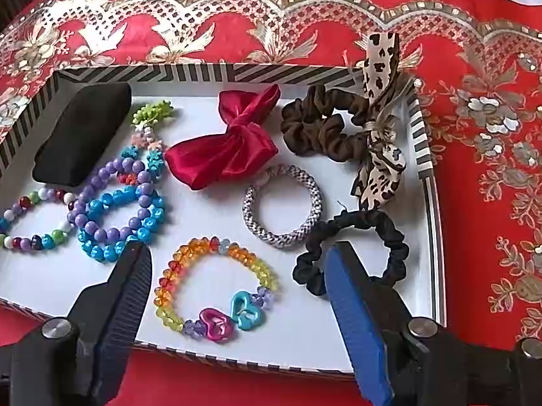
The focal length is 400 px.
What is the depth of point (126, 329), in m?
0.088
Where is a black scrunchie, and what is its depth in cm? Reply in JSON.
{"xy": [309, 273], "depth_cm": 22.1}
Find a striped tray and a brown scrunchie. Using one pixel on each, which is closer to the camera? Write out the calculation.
Striped tray: at (298, 337), depth ≈ 20.7 cm
Brown scrunchie: at (312, 126), depth ≈ 29.2 cm
Depths: 20.7 < 29.2
Answer: striped tray
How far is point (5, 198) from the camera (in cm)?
29.3
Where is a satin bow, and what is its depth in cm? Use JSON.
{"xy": [230, 154], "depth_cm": 27.6}
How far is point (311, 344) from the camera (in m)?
0.204
